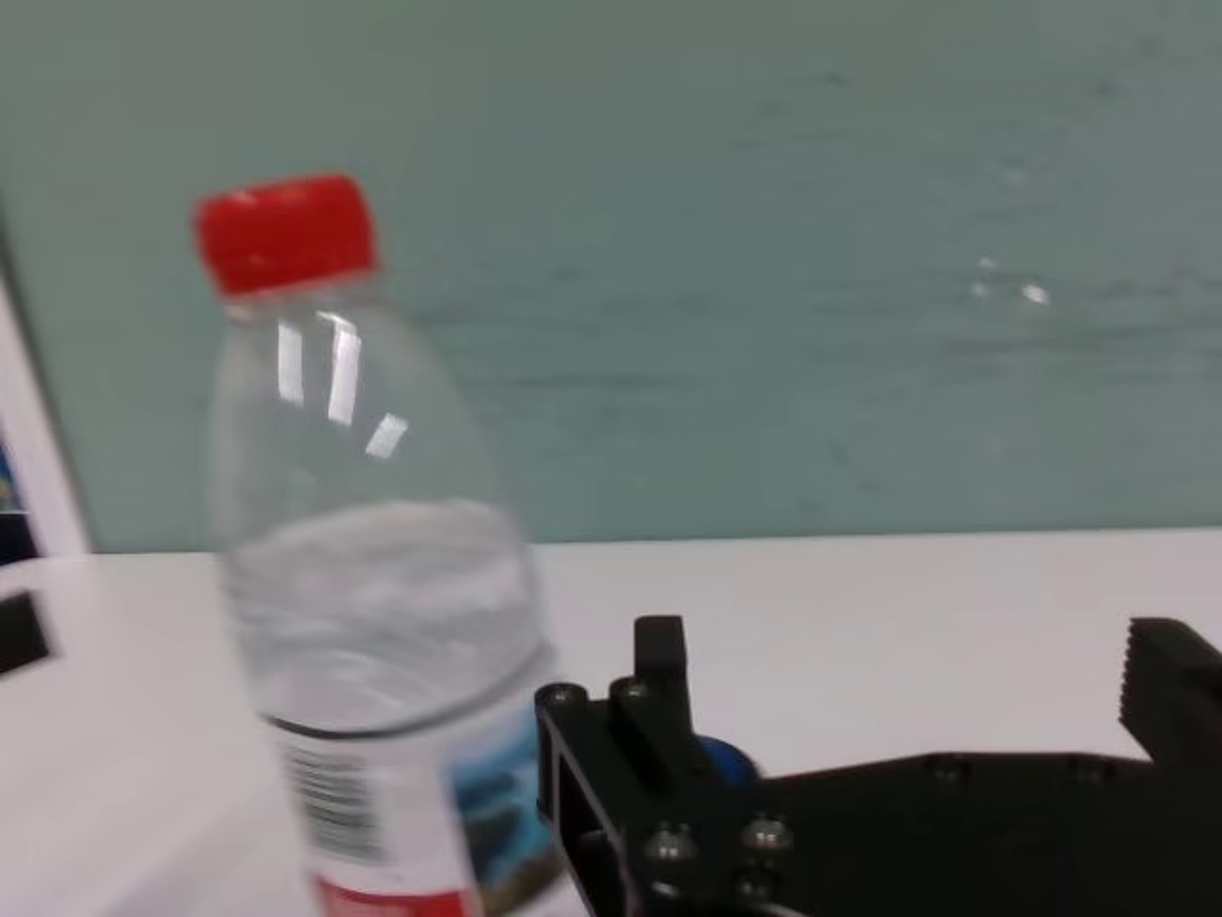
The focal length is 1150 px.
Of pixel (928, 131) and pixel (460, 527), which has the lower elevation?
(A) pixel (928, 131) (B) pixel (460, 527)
(B) pixel (460, 527)
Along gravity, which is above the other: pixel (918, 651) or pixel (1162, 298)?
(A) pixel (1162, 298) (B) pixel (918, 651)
(A) pixel (1162, 298)
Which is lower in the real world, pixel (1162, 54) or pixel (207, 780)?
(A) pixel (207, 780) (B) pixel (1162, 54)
(A) pixel (207, 780)
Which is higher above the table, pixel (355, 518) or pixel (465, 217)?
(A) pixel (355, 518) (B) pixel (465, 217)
(B) pixel (465, 217)
